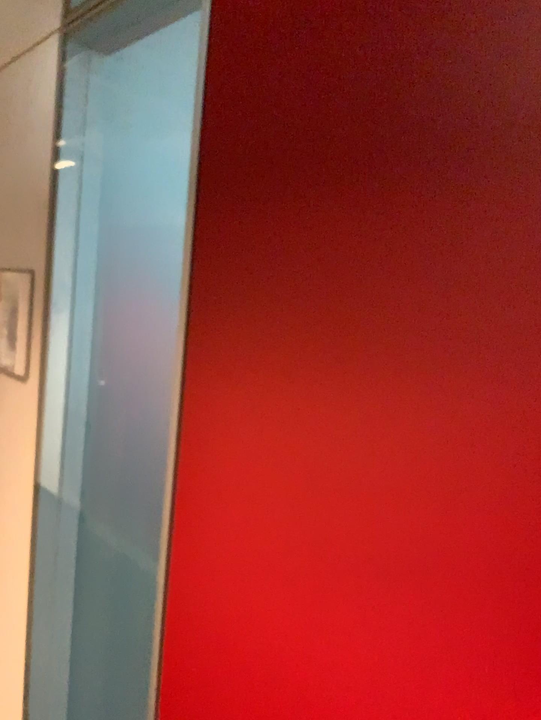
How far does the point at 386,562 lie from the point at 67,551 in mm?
839

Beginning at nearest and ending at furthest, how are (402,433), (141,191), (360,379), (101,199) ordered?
(402,433)
(360,379)
(141,191)
(101,199)

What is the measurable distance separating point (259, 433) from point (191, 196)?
1.07 feet

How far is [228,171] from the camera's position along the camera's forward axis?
740mm

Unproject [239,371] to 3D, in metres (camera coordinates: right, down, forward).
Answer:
(-0.04, 0.01, 0.72)

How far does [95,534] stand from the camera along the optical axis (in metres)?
1.24

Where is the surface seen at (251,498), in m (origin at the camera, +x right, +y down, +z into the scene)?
(-0.02, 0.16, 0.71)

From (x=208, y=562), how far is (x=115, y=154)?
788 millimetres

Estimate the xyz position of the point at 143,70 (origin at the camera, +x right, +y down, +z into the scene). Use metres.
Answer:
(-0.23, -0.53, 1.10)

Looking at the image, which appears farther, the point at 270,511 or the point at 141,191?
the point at 141,191

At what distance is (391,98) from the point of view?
56cm

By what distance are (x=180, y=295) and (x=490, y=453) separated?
1.53ft

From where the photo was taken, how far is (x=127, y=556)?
115 cm

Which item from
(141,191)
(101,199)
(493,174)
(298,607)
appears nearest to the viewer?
(493,174)

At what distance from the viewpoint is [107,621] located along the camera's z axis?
1.20 metres

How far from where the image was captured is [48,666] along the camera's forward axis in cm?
121

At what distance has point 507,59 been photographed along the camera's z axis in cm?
48

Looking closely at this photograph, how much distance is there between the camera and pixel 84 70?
1.12 meters

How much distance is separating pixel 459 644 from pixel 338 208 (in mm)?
413

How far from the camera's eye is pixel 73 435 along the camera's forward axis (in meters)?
1.20

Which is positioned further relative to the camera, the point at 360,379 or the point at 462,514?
the point at 360,379

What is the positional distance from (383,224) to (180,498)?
1.48ft

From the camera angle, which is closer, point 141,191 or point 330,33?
point 330,33
